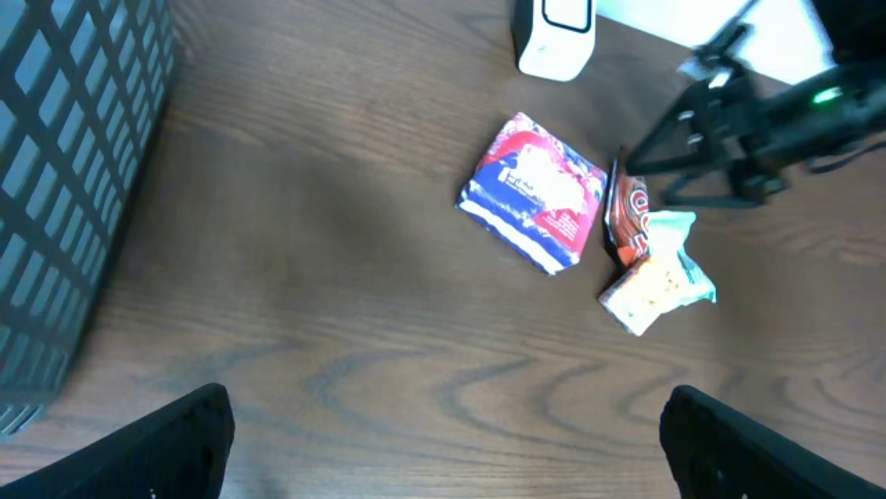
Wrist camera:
TCP lateral offset to the purple-and-red packet (inches; positive means right): 3
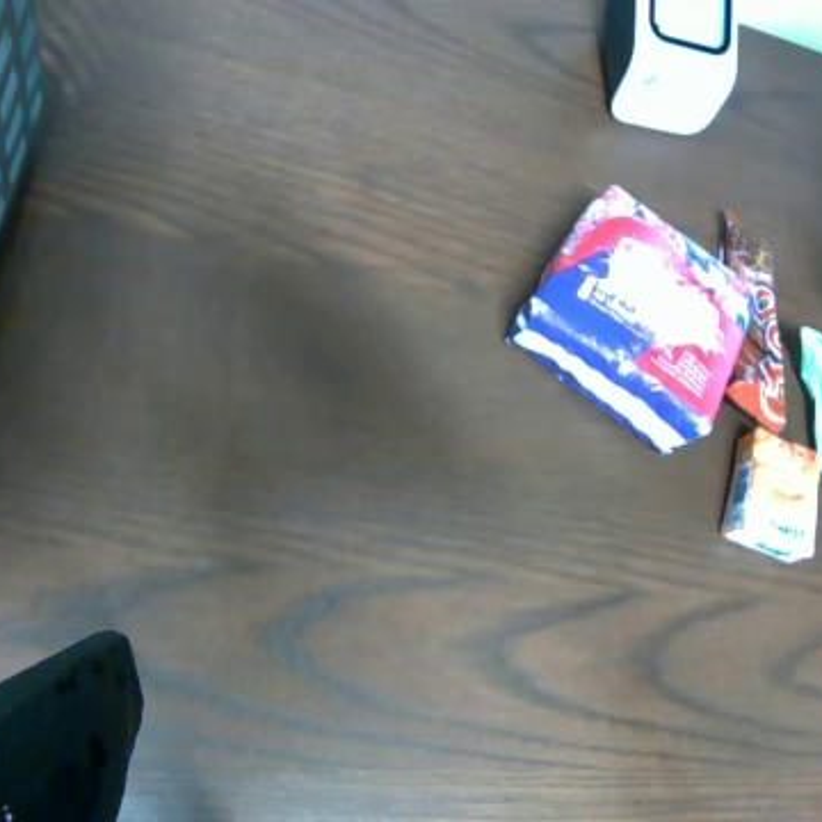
TCP lateral offset to the purple-and-red packet (inches; use signs: + is right): 4
